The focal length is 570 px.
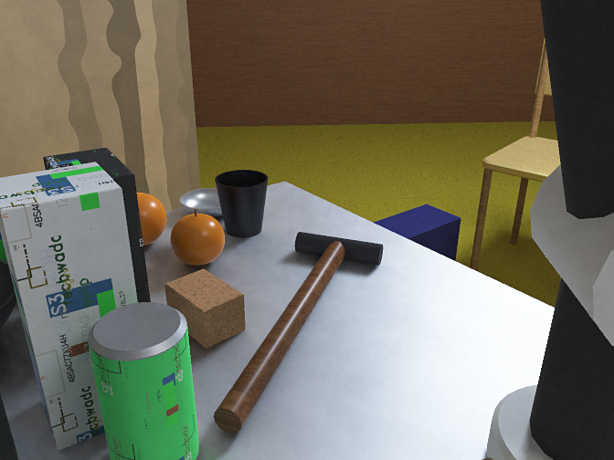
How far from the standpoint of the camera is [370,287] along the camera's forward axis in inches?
26.58

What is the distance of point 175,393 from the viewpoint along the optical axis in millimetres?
391

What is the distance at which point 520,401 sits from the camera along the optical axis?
453 millimetres

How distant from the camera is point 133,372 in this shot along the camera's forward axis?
1.206ft

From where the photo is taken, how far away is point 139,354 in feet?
1.197

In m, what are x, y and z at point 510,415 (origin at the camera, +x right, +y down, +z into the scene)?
(0.154, 0.141, 0.438)

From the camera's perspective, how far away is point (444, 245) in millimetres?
2165

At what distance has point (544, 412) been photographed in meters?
0.402

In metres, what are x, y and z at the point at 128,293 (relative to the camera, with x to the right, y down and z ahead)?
(-0.135, 0.048, 0.430)

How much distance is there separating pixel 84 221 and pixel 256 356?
0.204 meters

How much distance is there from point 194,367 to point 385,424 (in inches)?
7.30

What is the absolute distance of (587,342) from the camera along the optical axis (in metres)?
0.357

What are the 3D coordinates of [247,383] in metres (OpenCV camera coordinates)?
(-0.051, 0.129, 0.482)

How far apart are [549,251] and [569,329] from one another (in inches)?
2.00

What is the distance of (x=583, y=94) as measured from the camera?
0.969 feet
